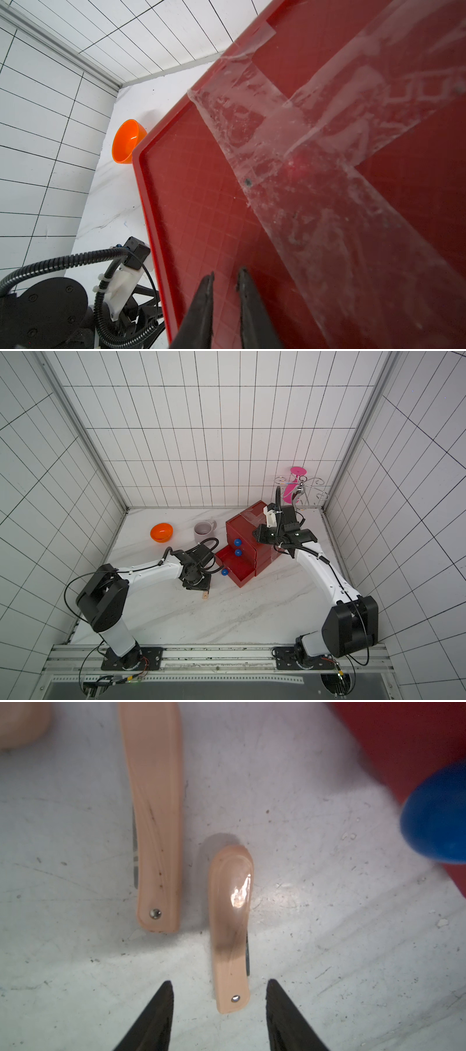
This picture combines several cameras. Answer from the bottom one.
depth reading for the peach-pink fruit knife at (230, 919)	10.0 cm
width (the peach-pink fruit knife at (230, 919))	2.0 cm
